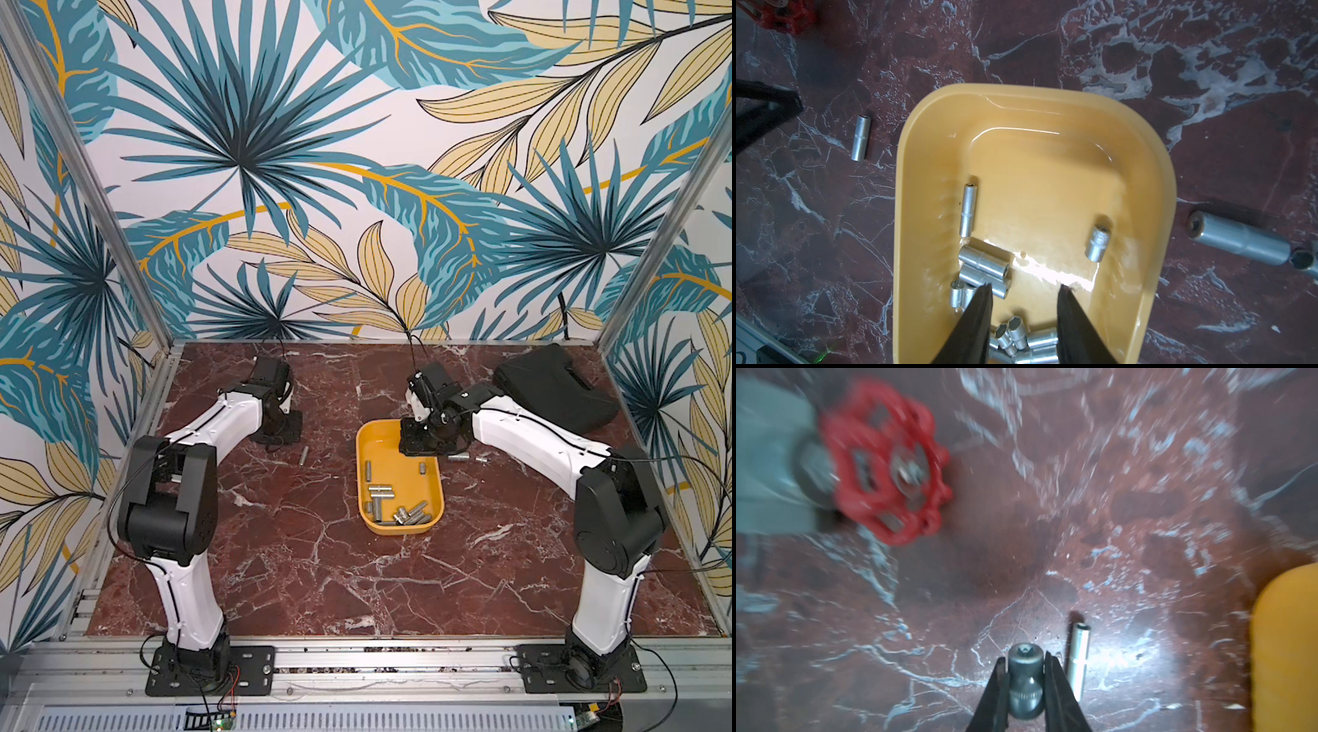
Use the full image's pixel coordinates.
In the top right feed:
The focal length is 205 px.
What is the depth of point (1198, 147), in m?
0.145
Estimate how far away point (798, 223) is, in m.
0.286
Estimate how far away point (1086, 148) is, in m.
0.163
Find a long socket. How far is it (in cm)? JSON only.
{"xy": [1240, 240], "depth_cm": 13.0}
